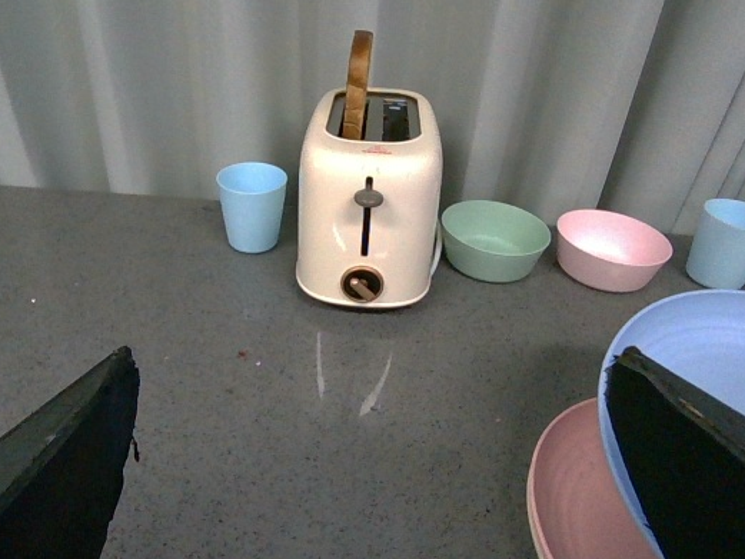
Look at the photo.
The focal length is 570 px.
**Question:** Figure out whether the light blue plate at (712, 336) lies left or right of the hand.
**Answer:** Right.

**Question:** Is the light blue plate beyond where the jaws end up after a 10 centimetres advance along their pointing direction? True or false?
**Answer:** True.

